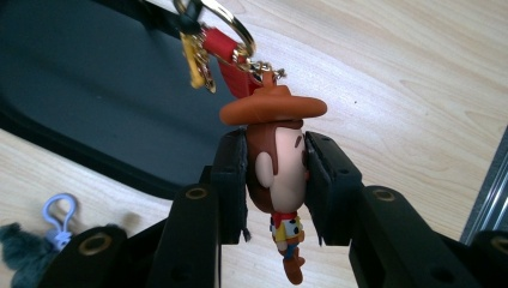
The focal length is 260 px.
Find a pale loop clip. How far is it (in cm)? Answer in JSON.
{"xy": [59, 235], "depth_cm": 23.8}
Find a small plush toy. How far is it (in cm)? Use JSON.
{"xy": [29, 251], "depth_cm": 22.0}
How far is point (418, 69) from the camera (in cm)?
26.5
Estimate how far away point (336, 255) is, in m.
0.262
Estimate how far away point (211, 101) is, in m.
0.256
